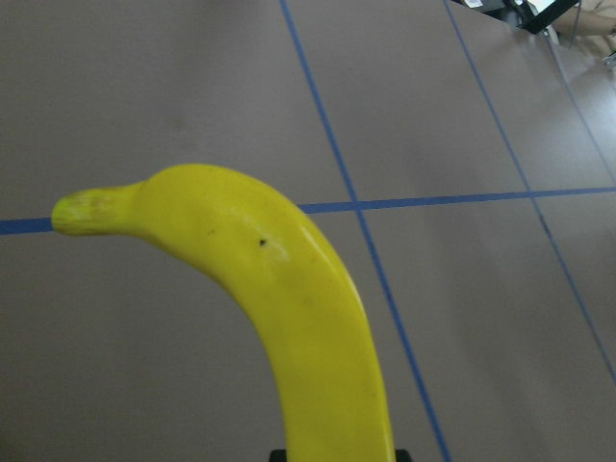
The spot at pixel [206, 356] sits 31.7 cm from the camera.
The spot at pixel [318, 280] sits 10.3 cm from the camera.
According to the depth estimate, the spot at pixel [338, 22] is 54.8 cm from the camera.
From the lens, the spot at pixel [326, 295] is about 10.3 cm away.
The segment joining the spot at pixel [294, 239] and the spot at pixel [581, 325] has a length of 58.3 cm.
